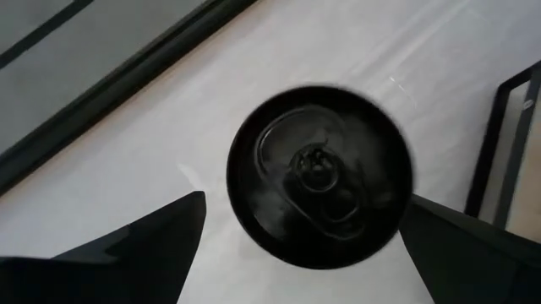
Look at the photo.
The Euclidean distance from the surface at <273, 201> to the surface at <228, 96> measures 7.5in.
The depth of the surface at <273, 201> is 3.2in.
Of the lone upright can seen at <319, 176> and the surface at <454, 121>, the lower depth value goes to the lone upright can seen at <319, 176>.
The distance of the lone upright can seen at <319, 176> from the surface at <264, 148> is about 0.7in.
The depth gap between the surface at <41, 198> and the farther surface at <25, 21> is 36.2in.
Of the surface at <228, 96> and the surface at <264, 148>, the shallower in depth is the surface at <264, 148>.
The surface at <420, 40> is at a depth of 9.8in.
A string stretched from the surface at <41, 198> to the surface at <454, 121> would measure 14.8in.
